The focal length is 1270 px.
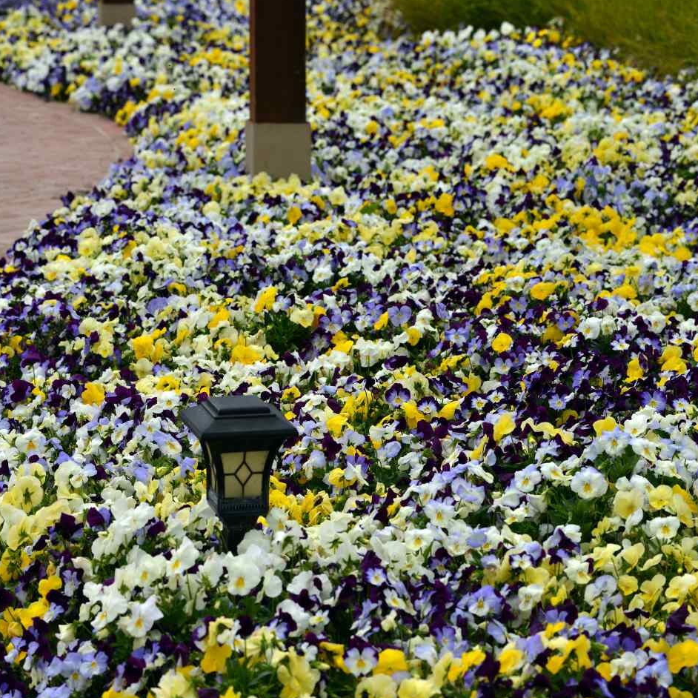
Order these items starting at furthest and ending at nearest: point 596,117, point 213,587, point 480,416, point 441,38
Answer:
point 441,38
point 596,117
point 480,416
point 213,587

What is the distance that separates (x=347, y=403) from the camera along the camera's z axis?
4816 mm

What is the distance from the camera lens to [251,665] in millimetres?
3104

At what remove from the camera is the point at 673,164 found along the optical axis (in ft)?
28.8

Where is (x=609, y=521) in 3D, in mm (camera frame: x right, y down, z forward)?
(772, 510, 3752)

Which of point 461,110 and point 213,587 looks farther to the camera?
point 461,110

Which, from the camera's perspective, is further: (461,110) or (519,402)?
(461,110)

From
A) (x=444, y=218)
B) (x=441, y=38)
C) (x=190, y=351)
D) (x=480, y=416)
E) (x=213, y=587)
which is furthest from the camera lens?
(x=441, y=38)

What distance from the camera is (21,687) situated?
10.7 feet

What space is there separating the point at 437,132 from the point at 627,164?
1554mm

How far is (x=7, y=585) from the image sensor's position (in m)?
3.73

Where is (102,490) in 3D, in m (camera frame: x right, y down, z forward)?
(-0.80, 0.46, 4.14)

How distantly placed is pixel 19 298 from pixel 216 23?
33.7ft

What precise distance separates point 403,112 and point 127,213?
368 cm

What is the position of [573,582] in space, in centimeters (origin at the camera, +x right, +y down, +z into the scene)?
(62, 65, 352)

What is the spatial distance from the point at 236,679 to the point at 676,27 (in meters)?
10.1

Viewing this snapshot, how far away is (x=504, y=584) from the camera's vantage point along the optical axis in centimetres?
354

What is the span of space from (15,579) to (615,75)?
9124 millimetres

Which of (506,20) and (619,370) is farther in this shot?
(506,20)

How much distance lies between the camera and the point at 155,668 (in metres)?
3.21

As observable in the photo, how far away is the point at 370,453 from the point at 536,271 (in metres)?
2.30

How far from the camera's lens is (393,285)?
615 cm

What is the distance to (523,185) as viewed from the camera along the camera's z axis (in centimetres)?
812
